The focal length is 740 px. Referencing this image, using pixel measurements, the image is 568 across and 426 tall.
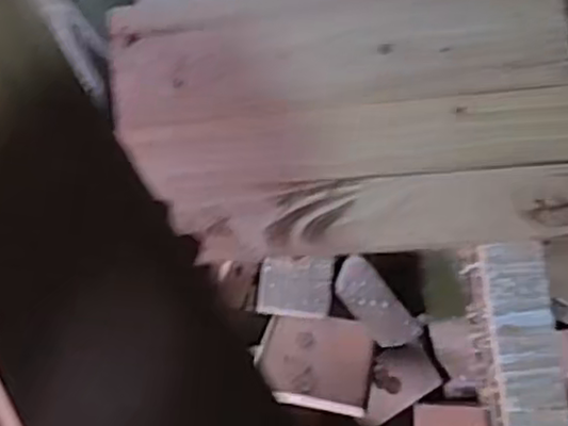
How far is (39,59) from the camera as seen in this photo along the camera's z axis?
45.0cm

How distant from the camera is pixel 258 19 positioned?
0.68 metres

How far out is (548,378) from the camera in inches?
24.78

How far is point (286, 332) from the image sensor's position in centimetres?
127.1

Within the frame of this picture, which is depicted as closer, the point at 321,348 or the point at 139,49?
the point at 139,49

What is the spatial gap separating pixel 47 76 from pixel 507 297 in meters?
0.43

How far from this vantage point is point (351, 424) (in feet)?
4.10

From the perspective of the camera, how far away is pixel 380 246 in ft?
2.12

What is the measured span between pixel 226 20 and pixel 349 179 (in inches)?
7.54

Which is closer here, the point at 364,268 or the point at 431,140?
the point at 431,140

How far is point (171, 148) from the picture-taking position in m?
0.66

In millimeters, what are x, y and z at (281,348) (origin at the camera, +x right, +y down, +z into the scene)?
(-4, 230, 1264)

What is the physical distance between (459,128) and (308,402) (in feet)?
2.05

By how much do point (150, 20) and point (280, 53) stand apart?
0.13m

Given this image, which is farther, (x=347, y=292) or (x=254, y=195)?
(x=347, y=292)

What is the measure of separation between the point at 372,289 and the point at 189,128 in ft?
1.95

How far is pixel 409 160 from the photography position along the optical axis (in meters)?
0.65

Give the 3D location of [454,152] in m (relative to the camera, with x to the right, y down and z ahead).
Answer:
(0.150, -0.053, 0.650)

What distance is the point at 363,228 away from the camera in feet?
2.10

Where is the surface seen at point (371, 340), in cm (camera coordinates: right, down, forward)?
(14.4, 20.9, 123.0)

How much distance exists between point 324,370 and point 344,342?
59 mm
